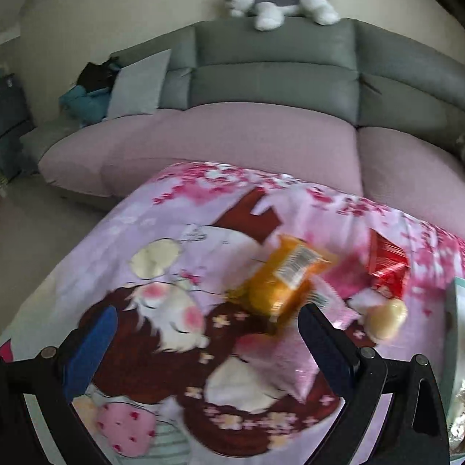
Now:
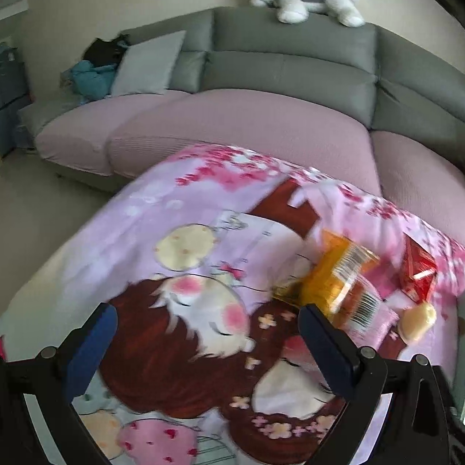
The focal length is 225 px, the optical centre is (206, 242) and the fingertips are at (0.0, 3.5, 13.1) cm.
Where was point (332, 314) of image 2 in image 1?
[277, 314]
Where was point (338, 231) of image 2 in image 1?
[297, 234]
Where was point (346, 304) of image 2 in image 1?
[291, 304]
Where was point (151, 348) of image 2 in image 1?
[122, 343]
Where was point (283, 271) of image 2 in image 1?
[238, 275]
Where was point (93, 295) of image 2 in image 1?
[82, 302]
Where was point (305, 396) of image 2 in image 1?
[255, 391]
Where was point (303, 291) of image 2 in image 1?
[248, 292]
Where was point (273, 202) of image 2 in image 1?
[236, 213]
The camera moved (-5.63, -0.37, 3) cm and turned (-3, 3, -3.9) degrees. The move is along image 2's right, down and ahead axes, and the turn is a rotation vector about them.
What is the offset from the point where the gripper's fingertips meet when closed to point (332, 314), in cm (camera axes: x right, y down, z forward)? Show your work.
In image 1: (277, 314)
Lens distortion: too large to triangulate
Estimated depth ≈ 15.8 cm
Right of the camera ≈ 10.5 cm
Down from the camera ≈ 5.9 cm
Offset = (right, down, depth) − fingertips = (10.5, 5.9, 15.8) − (0.0, 3.5, 13.1) = (10.5, 2.4, 2.7) cm
Between the fingers? no
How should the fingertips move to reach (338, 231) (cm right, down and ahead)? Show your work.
In image 1: (297, 234)
Lens distortion: too large to triangulate
Estimated depth ≈ 23.8 cm
Right of the camera ≈ 16.0 cm
Down from the camera ≈ -1.3 cm
Offset = (right, down, depth) − fingertips = (16.0, -1.3, 23.8) − (0.0, 3.5, 13.1) = (16.0, -4.8, 10.7) cm
Between the fingers? no
